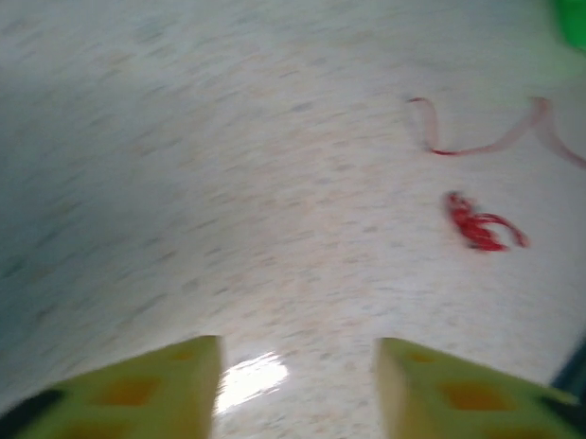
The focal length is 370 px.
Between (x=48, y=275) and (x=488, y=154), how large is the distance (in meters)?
0.30

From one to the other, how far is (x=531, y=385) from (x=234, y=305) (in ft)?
0.34

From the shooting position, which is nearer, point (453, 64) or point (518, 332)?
point (453, 64)

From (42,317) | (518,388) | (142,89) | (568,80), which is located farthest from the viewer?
(568,80)

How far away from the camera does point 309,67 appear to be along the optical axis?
0.18 metres

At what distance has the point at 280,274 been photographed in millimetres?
162

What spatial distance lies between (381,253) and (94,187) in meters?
0.14

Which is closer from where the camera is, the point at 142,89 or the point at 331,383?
the point at 142,89

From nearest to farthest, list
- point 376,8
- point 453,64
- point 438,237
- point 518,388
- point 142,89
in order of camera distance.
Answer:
point 518,388, point 142,89, point 376,8, point 438,237, point 453,64

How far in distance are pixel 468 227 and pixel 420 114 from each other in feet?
0.27

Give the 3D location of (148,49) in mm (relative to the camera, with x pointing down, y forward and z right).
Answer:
(-61, 132, -52)

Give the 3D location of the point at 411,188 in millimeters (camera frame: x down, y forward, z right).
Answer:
(-19, 225, 72)

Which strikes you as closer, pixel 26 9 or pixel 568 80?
pixel 26 9

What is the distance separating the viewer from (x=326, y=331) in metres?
0.18

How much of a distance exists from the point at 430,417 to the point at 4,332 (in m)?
0.11

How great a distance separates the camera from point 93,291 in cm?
11.7

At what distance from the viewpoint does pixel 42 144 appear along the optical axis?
111 mm

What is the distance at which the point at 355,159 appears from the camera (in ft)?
0.64

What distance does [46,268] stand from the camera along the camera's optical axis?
11.0cm

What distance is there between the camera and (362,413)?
0.616 feet

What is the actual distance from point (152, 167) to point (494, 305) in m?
0.27

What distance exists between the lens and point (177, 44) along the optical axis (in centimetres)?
13.9

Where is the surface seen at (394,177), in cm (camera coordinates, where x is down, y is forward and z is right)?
(-2.5, 21.5, 5.9)
